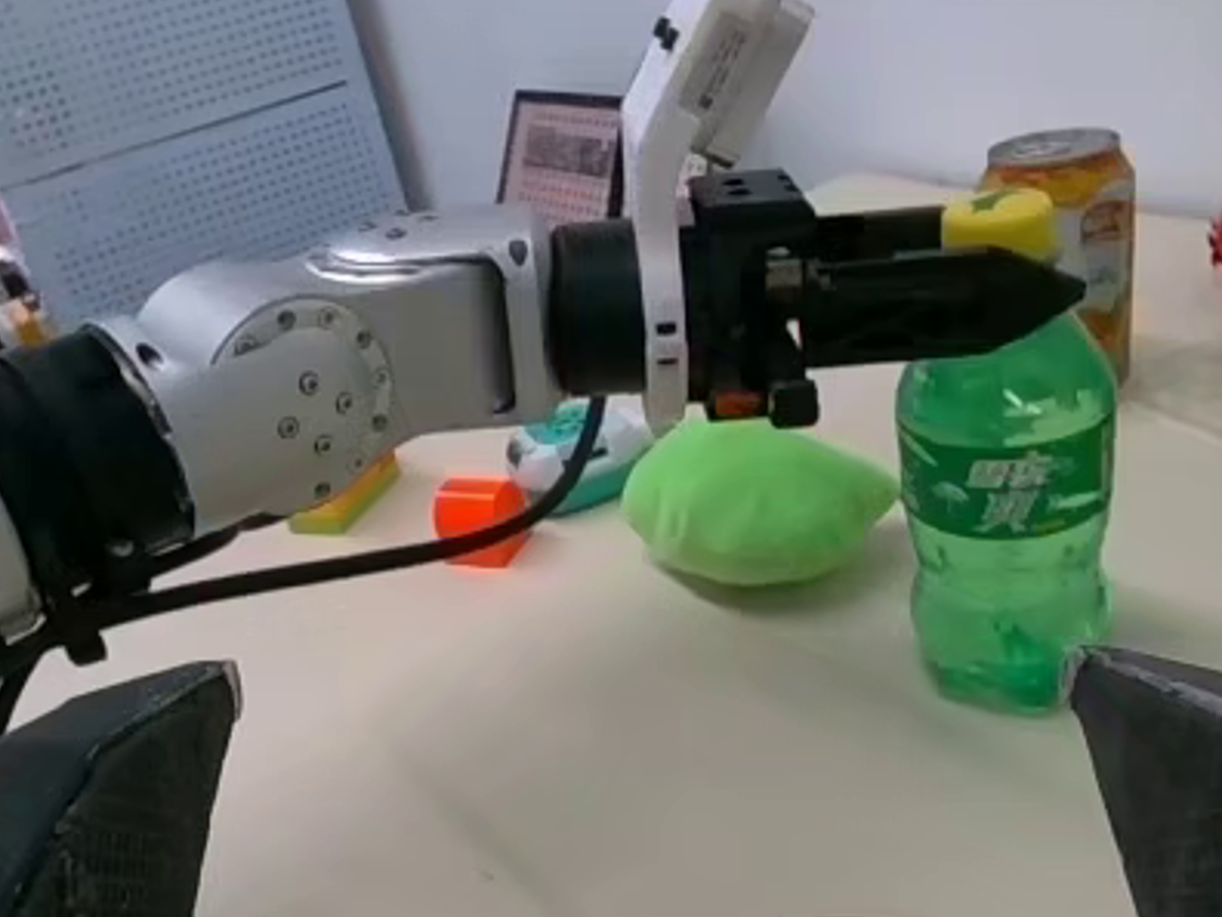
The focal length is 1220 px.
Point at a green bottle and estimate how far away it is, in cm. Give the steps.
Pixel: (1007, 433)
Edges: (908, 514), (1106, 514)
Apparent size = 1106 − 908 = 198 px
Physical size ≈ 5.6 cm
Distance from the camera = focal length × physical size / apparent size = 1220 × 5.6 / 198 = 34.5 cm
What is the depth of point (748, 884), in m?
0.353
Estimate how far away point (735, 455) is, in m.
0.488
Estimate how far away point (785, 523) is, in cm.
46.6
